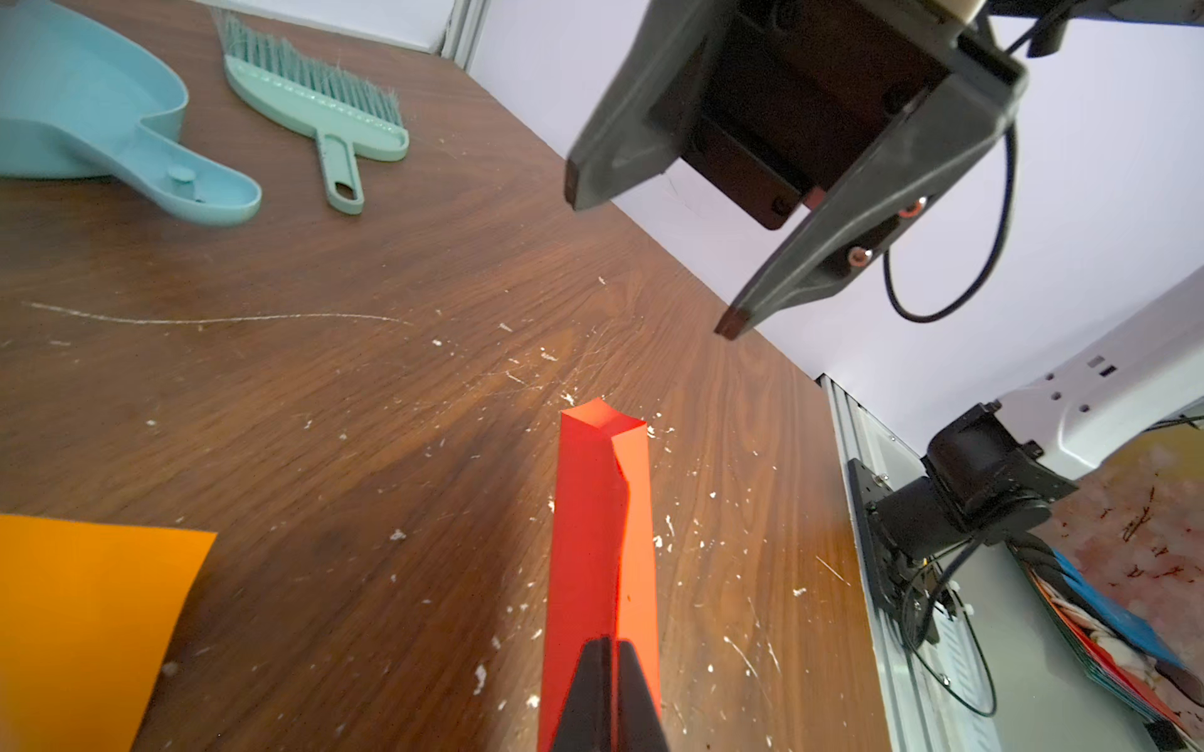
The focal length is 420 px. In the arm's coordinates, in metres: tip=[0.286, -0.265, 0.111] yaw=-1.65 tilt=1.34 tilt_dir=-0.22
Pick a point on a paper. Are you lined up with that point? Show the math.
Paper: at (127, 570)
Going straight down, the gripper lands at: (603, 648)
Gap right in the picture ≈ -0.118 m
Gap up in the picture ≈ 0.029 m
Picture right, in the arm's axes = (cos(yaw), sin(yaw)) = (cos(-1.65), sin(-1.65)) = (-0.079, -0.997)
Picture up, in the arm's axes = (-sin(yaw), cos(yaw)) = (0.997, -0.079)
Move = gap right · picture right + gap up · picture up = -0.118 · (-0.079, -0.997) + 0.029 · (0.997, -0.079) = (0.038, 0.115) m
Target = tip + move = (0.286, -0.265) + (0.038, 0.115) = (0.324, -0.150) m
Distance to move = √(0.038² + 0.115²) = 0.121 m
Lined up (within 0.02 m)? 0.121 ≥ 0.02, so no
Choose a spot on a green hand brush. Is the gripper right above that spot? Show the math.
Green hand brush: at (323, 103)
Going straight down, the gripper lands at: (603, 648)
Gap right in the picture ≈ -0.207 m
Gap up in the picture ≈ 0.353 m
Picture right, in the arm's axes = (cos(yaw), sin(yaw)) = (cos(-1.65), sin(-1.65)) = (-0.079, -0.997)
Picture up, in the arm's axes = (-sin(yaw), cos(yaw)) = (0.997, -0.079)
Move = gap right · picture right + gap up · picture up = -0.207 · (-0.079, -0.997) + 0.353 · (0.997, -0.079) = (0.368, 0.178) m
Target = tip + move = (0.286, -0.265) + (0.368, 0.178) = (0.654, -0.087) m
Distance to move = √(0.368² + 0.178²) = 0.409 m
Lined up (within 0.02 m)? 0.409 ≥ 0.02, so no
